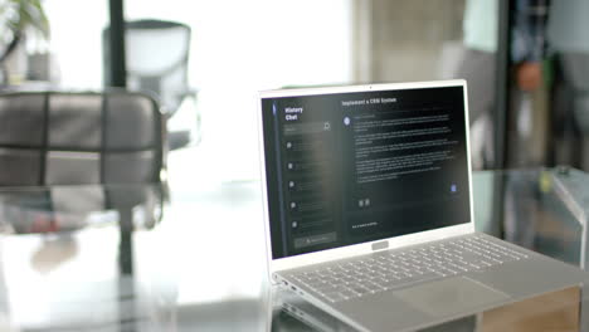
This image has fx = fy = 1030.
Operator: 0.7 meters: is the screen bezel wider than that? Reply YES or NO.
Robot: NO
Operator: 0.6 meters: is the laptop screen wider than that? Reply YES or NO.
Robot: NO
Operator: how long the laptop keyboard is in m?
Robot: 0.32 meters
